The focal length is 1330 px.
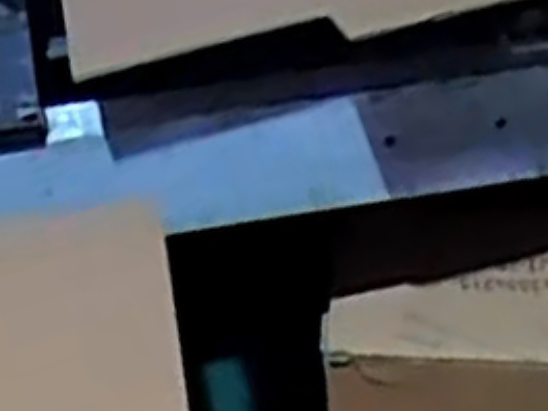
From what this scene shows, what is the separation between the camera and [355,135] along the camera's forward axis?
1172 millimetres

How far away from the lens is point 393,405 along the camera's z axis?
132.9 centimetres

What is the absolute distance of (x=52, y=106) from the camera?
1.121m

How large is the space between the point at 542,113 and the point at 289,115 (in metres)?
0.240

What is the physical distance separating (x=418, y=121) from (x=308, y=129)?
0.340 feet

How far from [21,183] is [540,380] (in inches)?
22.36

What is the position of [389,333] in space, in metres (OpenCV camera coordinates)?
(0.115, 0.127, 1.346)

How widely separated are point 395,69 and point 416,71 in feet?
0.066

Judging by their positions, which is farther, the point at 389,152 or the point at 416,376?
the point at 416,376

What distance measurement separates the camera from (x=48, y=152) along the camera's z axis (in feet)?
3.626

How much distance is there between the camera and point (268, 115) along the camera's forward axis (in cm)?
113.1

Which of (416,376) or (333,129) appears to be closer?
(333,129)

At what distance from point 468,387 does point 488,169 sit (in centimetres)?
23.3

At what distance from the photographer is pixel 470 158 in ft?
3.998

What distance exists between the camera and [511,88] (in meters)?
1.185

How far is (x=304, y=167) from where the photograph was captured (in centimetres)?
117.3

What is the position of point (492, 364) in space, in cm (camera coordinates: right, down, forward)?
(21.6, 15.6, 133.8)

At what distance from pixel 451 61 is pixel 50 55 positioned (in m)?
0.403

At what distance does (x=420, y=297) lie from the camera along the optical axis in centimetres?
136.7

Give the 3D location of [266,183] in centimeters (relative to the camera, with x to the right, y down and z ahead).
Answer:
(-0.6, -1.9, 116.8)
